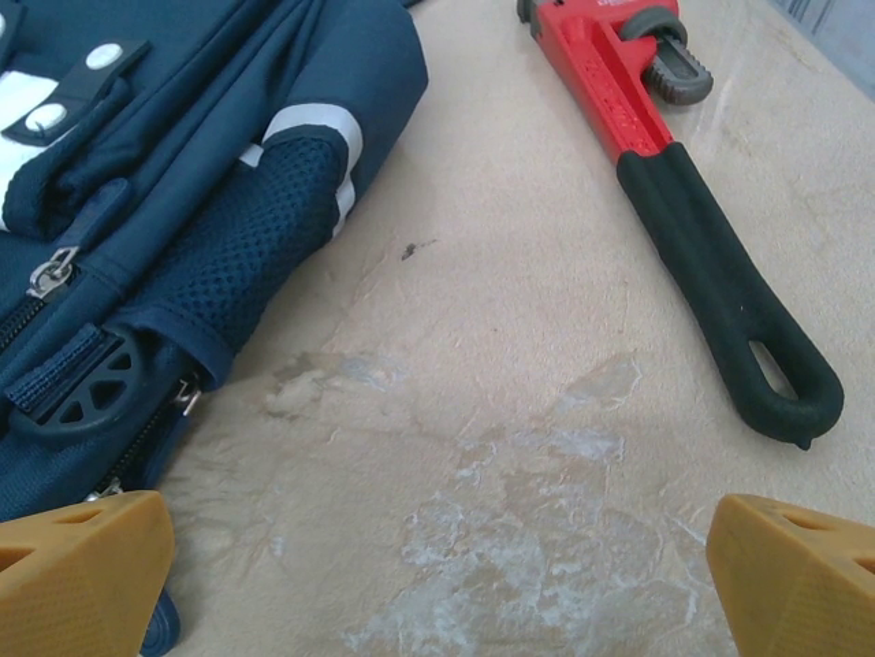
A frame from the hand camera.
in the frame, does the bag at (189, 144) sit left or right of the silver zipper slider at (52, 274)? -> Right.
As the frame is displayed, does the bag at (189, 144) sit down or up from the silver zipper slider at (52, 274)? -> Up.
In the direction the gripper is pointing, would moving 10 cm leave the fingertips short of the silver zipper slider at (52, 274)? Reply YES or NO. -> NO.
